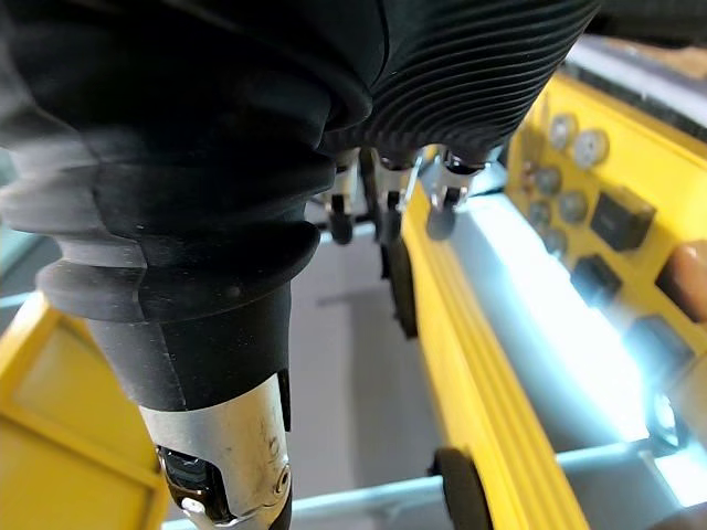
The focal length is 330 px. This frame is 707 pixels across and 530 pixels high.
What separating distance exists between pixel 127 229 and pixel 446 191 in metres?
0.140

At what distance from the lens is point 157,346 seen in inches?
2.43

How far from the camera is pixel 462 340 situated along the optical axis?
0.443 metres

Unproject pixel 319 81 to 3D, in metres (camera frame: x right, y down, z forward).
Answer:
(-0.005, -0.036, 0.061)

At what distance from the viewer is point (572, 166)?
0.857m

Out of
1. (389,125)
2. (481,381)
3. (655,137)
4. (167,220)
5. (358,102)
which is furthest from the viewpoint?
(655,137)

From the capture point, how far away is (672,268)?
0.606 m

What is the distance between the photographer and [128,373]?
0.066 metres

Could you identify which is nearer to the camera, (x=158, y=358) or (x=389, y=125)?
(x=158, y=358)

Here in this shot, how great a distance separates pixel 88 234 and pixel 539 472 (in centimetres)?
43.5

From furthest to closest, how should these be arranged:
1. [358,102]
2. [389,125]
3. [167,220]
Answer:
[389,125]
[358,102]
[167,220]

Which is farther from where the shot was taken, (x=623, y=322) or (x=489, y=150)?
(x=623, y=322)

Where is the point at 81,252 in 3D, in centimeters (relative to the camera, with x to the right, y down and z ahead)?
(-4.4, -0.5, 5.5)

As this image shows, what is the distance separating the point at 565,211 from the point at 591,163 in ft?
0.532

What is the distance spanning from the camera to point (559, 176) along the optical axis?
0.917 m

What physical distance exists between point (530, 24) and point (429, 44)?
0.074 feet

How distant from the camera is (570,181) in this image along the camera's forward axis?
878 millimetres

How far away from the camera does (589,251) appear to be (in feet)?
2.829

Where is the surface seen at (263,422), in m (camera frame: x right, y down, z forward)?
(-0.021, 0.036, 0.083)

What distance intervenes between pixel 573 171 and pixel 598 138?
0.378 feet

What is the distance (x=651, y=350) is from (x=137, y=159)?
38.87 inches

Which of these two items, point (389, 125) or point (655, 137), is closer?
point (389, 125)

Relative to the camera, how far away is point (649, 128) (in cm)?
66.0
